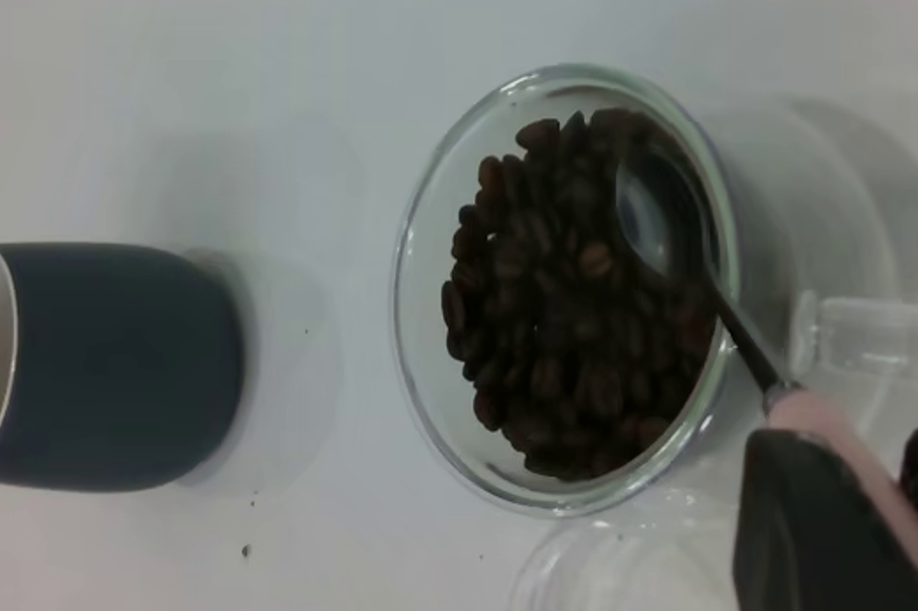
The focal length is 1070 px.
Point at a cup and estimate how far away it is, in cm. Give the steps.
Pixel: (85, 373)
Opposite edges: (83, 244), (83, 490)
Apparent size = 490 − 244 = 246 px
Real size ≈ 8.7 cm
Depth = focal length × real size / apparent size = 1070 × 8.7 / 246 = 37.8 cm
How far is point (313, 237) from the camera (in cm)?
39.5
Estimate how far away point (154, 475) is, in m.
0.400
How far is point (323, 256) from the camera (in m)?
0.389
